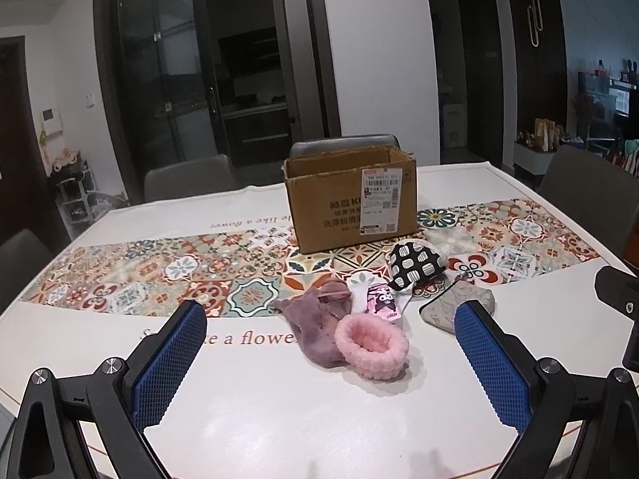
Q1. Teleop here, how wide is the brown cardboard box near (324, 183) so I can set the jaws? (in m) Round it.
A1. 0.23 m

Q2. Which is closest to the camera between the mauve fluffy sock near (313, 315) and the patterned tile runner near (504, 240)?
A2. the mauve fluffy sock

